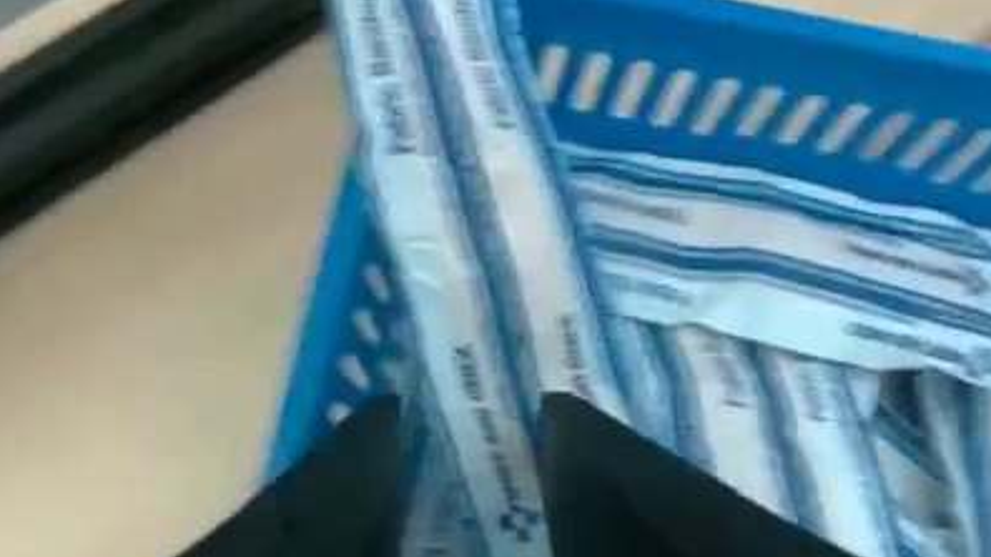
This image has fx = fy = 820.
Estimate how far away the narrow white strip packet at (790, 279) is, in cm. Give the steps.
Actual span ≈ 3.0 cm
Endpoints: (777, 344), (811, 184)
Span in the image = √((811 - 777)² + (344 - 184)²) = 164 px
Depth = focal length × actual span / span in the image = 820 × 3.0 / 164 = 15.0 cm
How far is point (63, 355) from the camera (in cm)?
16.2
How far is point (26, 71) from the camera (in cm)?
16.6
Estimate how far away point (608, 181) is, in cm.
14.5
